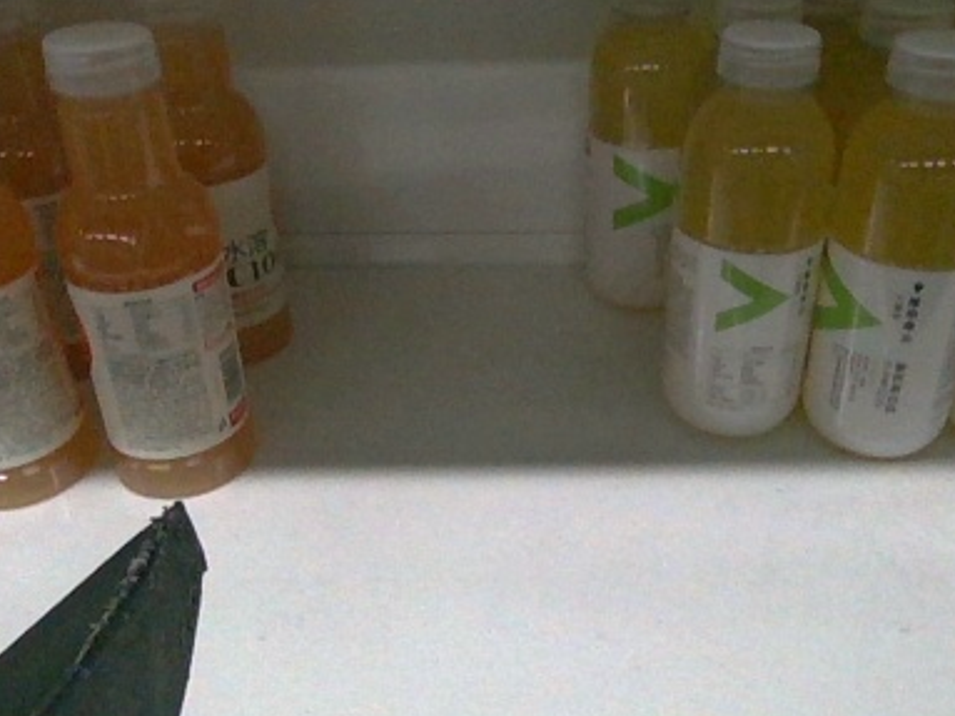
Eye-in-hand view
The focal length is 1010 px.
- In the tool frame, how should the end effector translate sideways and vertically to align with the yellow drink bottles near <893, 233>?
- right: 5.6 in and down: 3.9 in
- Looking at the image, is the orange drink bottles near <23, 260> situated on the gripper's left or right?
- left
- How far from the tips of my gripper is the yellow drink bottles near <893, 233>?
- 13.2 in
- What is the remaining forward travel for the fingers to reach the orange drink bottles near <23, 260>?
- 11.1 in
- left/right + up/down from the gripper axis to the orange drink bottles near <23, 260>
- left: 7.9 in and down: 4.3 in
